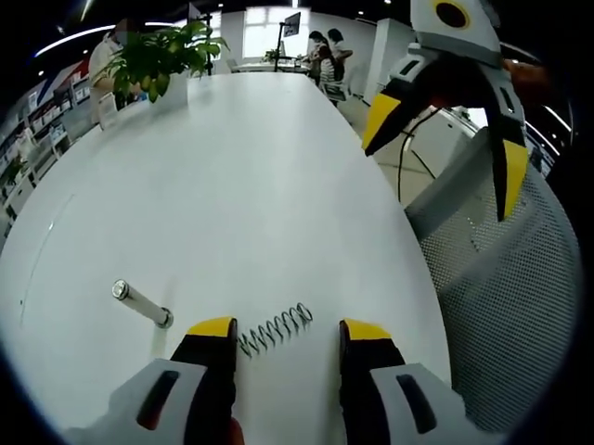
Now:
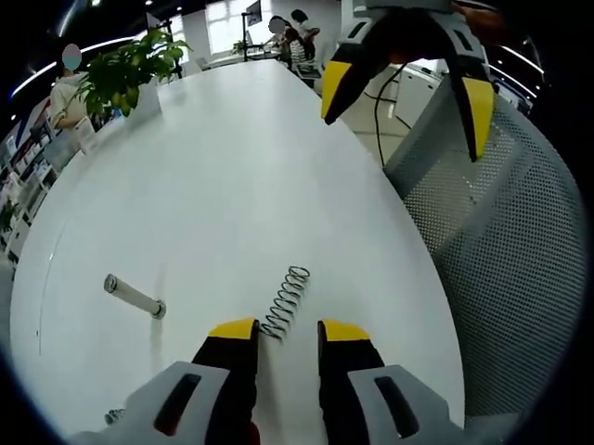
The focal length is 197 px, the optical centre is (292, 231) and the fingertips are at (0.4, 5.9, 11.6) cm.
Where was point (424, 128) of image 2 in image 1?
[453, 176]
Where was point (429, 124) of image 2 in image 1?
[458, 173]
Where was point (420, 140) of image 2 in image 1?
[448, 187]
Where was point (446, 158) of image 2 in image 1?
[467, 206]
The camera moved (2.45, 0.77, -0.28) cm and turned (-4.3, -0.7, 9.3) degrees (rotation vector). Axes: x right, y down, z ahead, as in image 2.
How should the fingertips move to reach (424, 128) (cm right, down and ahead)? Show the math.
Match in image 1: (453, 176)
Lens distortion: too large to triangulate
Depth: about 15.8 cm
Right of the camera: about 14.6 cm
Down from the camera: about -11.4 cm
From the fingertips = (right, down, depth) - fingertips = (14.6, -11.4, 15.8) - (0.4, 5.9, 11.6) = (14.2, -17.3, 4.2) cm
Between the fingers? no
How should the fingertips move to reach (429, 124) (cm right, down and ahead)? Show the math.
Match in image 1: (458, 173)
Lens distortion: too large to triangulate
Depth: about 15.2 cm
Right of the camera: about 15.0 cm
Down from the camera: about -11.7 cm
From the fingertips = (right, down, depth) - fingertips = (15.0, -11.7, 15.2) - (0.4, 5.9, 11.6) = (14.6, -17.6, 3.6) cm
Between the fingers? no
